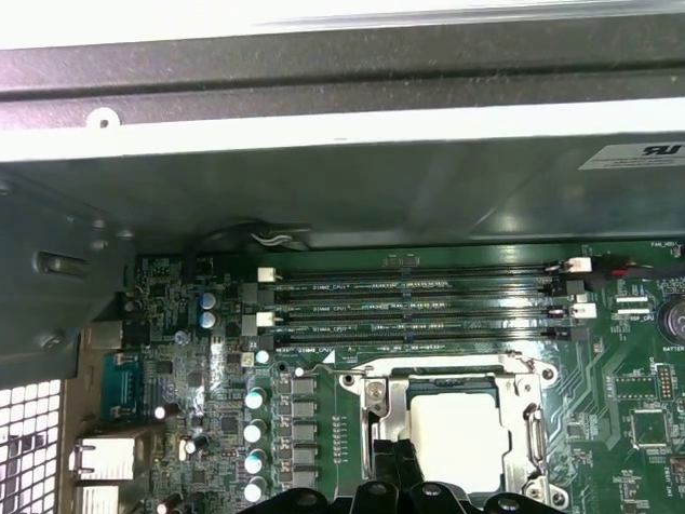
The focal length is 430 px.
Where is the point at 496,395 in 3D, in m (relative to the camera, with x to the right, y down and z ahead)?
(0.070, 0.063, 0.192)

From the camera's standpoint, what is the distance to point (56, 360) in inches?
6.65

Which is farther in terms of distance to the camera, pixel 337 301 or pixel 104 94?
pixel 337 301

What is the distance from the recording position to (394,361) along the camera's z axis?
202mm

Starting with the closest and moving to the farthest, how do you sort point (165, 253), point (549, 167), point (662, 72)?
1. point (662, 72)
2. point (549, 167)
3. point (165, 253)

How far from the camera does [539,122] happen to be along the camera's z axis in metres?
0.07

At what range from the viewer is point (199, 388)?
0.672 ft

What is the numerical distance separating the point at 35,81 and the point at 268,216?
0.10 m

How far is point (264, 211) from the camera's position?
156mm

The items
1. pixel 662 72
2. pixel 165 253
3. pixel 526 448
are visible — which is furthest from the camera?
pixel 165 253

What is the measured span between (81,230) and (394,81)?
125 millimetres

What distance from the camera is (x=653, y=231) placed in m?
0.20

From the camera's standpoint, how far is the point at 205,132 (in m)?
0.07

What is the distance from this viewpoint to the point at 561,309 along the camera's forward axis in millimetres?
196

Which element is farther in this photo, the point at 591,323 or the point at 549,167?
the point at 591,323

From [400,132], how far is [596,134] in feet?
0.10

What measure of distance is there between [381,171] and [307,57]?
0.05 meters

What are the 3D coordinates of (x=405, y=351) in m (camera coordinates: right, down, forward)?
(0.030, 0.045, 0.202)

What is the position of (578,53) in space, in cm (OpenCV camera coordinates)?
(3.5, -3.1, 6.4)

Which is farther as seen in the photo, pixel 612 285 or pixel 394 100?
pixel 612 285

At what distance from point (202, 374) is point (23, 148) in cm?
15.7

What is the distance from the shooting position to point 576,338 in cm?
18.3

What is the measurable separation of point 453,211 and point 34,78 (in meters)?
0.12
